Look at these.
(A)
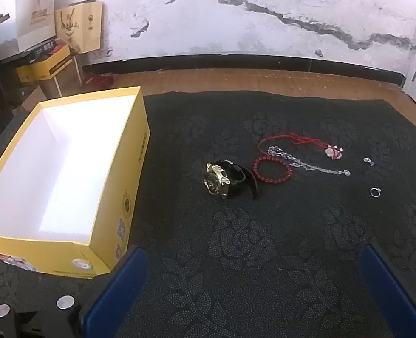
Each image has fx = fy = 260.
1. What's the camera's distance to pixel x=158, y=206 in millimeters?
approx. 401 millimetres
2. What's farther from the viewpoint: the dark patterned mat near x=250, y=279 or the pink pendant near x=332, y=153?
the pink pendant
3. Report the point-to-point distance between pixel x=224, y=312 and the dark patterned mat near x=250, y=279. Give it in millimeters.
approx. 56 millimetres
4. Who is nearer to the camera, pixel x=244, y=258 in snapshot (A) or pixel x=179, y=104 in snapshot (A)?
pixel x=244, y=258 in snapshot (A)
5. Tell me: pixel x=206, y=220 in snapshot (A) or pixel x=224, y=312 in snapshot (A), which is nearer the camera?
pixel x=224, y=312 in snapshot (A)
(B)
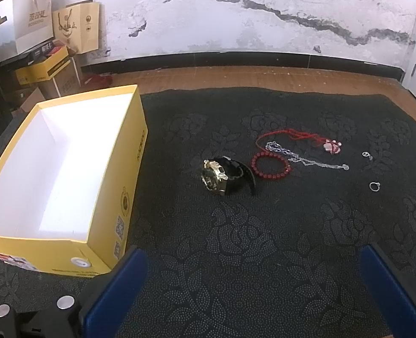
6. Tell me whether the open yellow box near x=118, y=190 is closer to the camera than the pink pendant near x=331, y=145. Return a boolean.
true
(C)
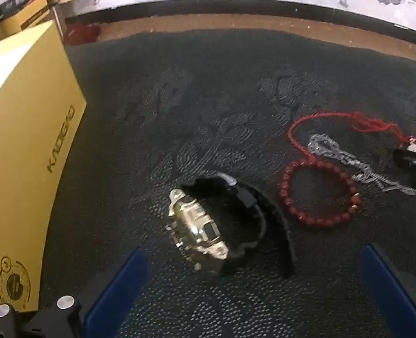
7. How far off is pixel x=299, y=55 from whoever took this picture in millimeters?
approx. 303 millimetres
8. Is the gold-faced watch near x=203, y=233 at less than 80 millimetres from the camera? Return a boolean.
false
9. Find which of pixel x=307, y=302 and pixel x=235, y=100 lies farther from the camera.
pixel x=235, y=100
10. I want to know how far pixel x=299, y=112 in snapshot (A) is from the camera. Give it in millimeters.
approx. 562 millimetres
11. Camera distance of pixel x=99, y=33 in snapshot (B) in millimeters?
approx. 1543 millimetres
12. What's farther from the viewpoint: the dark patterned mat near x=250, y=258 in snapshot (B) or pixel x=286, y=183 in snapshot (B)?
pixel x=286, y=183 in snapshot (B)
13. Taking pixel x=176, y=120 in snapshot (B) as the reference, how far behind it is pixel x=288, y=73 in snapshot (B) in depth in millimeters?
approx. 1082 millimetres
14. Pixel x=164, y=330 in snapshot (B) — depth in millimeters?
approx. 268 millimetres
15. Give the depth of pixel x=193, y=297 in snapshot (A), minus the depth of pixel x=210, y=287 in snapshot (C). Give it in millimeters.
136 millimetres
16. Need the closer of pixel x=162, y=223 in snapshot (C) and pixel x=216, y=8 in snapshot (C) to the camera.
pixel x=162, y=223 in snapshot (C)
